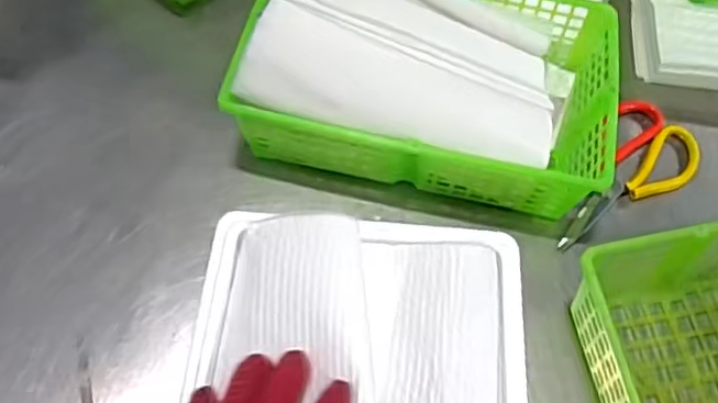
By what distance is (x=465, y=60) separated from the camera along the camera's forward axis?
0.620 meters

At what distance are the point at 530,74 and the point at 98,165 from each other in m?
0.421

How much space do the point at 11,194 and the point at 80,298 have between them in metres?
0.124

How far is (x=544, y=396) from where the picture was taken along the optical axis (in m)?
0.581

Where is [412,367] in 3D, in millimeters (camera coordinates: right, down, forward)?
(39, 112, 480)

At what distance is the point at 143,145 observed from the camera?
67.4 cm

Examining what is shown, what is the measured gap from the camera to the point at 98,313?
1.968 ft

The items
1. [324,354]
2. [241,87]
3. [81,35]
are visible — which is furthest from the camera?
[81,35]

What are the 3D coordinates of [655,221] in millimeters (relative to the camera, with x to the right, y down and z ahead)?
(302, 19, 671)

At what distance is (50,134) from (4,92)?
6.8cm

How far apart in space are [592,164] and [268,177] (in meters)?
0.305

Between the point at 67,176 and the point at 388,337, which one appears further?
the point at 67,176

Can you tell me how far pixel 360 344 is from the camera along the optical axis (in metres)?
0.447

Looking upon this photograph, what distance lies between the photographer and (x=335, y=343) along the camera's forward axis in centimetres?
45.0

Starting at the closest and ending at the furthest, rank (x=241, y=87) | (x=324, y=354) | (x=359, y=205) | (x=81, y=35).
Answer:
(x=324, y=354)
(x=241, y=87)
(x=359, y=205)
(x=81, y=35)

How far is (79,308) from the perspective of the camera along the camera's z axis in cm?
60.2

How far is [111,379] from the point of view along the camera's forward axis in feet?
1.895

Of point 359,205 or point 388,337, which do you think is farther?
point 359,205

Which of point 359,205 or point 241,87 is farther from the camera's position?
point 359,205

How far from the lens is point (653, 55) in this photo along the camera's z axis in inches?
28.08

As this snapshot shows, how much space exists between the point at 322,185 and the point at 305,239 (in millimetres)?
181

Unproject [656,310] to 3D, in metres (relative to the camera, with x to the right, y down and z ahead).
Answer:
(0.272, 0.098, 0.610)

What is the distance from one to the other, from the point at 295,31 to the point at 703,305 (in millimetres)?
443
